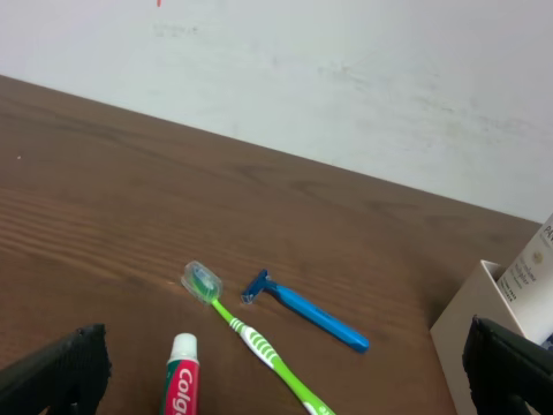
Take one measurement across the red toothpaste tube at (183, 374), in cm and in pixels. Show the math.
True size ≈ 1.9 cm
Edge pixels: (167, 373), (198, 375)
Size in pixels = √((198 - 167)² + (375 - 373)²) = 31 px
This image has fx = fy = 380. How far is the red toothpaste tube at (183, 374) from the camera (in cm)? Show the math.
Depth = focal length · true size / size in pixels = 380 · 1.9 / 31 = 23.3 cm
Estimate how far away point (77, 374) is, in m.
0.081
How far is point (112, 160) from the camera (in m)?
0.462
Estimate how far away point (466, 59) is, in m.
0.531
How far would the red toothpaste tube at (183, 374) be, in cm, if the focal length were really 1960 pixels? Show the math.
Depth = focal length · true size / size in pixels = 1960 · 1.9 / 31 = 120.1 cm
